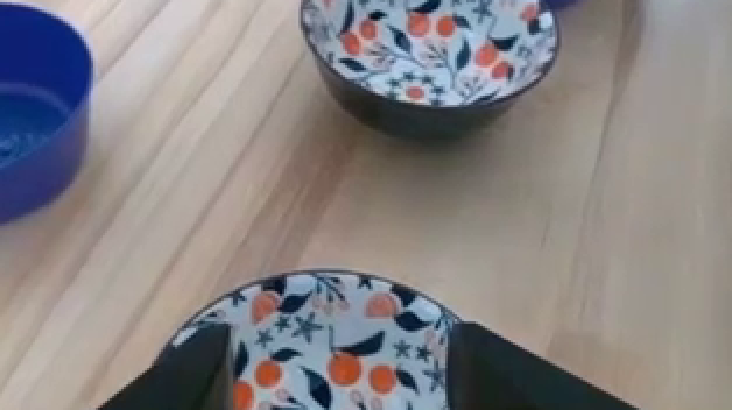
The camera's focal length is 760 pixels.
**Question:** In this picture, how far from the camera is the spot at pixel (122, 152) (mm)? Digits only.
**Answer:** 363

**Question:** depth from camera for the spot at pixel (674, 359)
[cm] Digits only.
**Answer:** 31.9

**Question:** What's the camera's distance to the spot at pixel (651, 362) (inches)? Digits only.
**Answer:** 12.5

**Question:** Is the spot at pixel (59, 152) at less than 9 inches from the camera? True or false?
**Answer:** false

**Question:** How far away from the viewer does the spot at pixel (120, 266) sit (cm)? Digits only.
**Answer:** 32.1

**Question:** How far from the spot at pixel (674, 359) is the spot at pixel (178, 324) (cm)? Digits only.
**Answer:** 20.3

